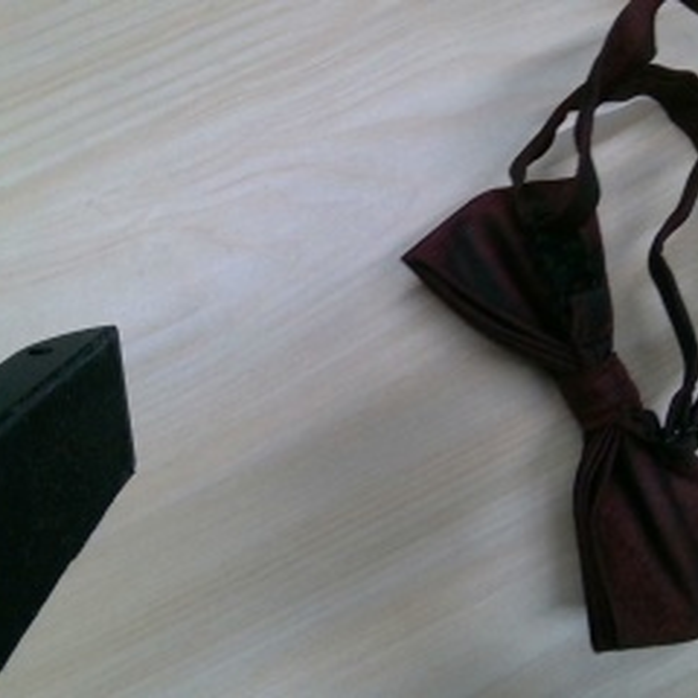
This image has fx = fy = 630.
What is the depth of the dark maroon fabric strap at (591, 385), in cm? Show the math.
Physical span ≈ 13.0 cm
Opposite edges: (589, 615), (595, 65)
Apparent span = √((595 − 589)² + (615 − 65)²) = 550 px
Depth = focal length × physical span ÷ apparent span = 630 × 13.0 ÷ 550 = 14.9 cm
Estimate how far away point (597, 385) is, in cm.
15.6
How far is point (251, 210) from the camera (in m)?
0.182
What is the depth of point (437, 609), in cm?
16.3
